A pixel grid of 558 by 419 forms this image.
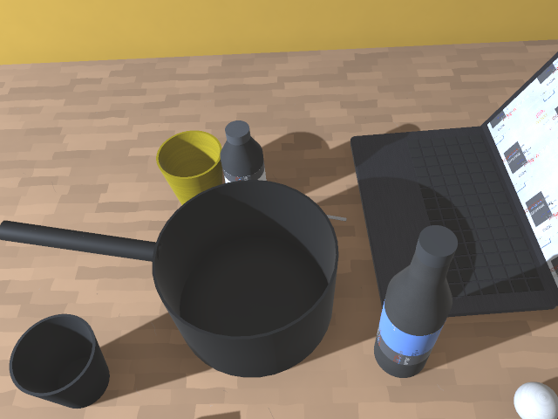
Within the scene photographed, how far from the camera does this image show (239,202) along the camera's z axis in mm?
635

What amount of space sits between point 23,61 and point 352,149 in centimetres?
65.2

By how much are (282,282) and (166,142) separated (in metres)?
0.243

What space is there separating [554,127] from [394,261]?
271 mm

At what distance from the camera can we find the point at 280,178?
2.488 feet

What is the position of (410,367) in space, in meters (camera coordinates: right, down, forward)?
(0.139, 0.167, 0.543)

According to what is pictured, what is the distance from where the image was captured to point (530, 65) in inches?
34.69

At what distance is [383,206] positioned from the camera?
27.61 inches

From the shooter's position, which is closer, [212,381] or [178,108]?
[212,381]

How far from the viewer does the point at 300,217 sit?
0.625 meters

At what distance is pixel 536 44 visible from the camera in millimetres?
913

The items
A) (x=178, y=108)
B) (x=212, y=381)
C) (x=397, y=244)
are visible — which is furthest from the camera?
(x=178, y=108)

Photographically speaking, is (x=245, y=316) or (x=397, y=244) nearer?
(x=245, y=316)

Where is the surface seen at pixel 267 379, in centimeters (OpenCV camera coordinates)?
(-1.3, 19.2, 57.9)

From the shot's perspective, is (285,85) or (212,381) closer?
(212,381)

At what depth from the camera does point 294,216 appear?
633 millimetres

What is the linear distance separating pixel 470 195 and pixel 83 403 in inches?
21.66

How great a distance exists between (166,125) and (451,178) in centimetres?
45.6

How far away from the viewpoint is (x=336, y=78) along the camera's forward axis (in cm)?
89.0

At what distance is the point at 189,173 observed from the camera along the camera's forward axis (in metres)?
0.744

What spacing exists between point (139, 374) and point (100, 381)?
4.8cm

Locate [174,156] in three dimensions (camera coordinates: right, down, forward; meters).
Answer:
(-0.145, -0.073, 0.711)

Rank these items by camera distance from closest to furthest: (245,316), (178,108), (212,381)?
(212,381)
(245,316)
(178,108)
